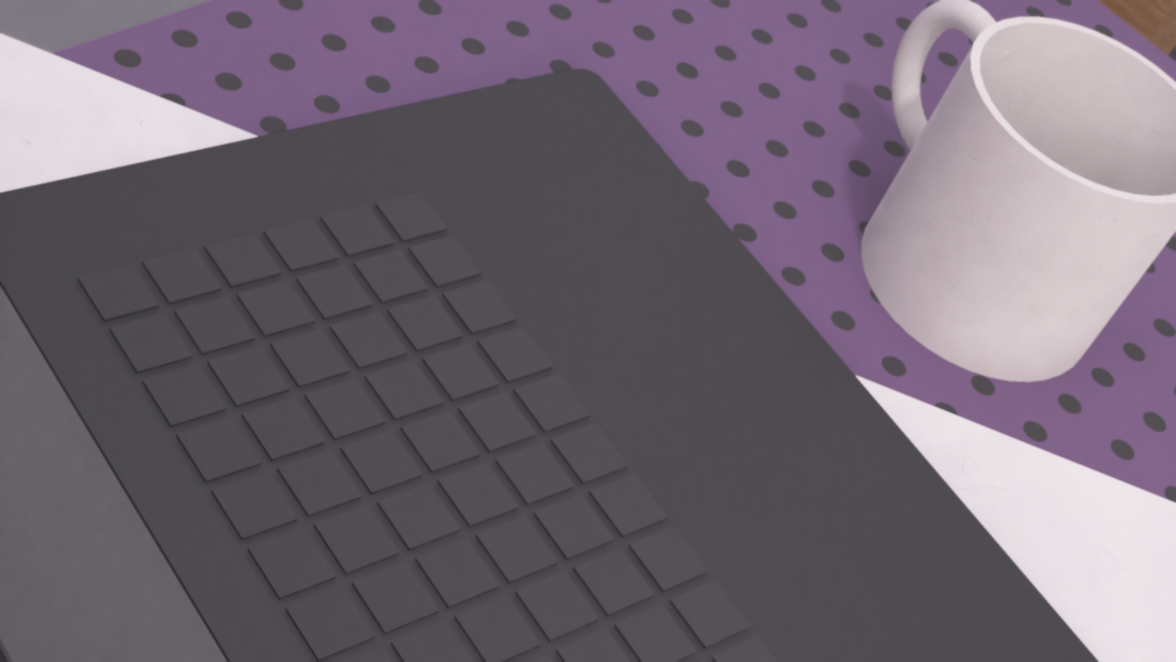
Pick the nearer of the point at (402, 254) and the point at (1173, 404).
The point at (402, 254).

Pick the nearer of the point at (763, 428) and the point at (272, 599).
The point at (272, 599).

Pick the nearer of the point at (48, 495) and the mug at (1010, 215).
The point at (48, 495).

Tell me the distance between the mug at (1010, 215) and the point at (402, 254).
18.4 centimeters.

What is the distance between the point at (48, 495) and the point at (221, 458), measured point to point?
13.6 centimeters.

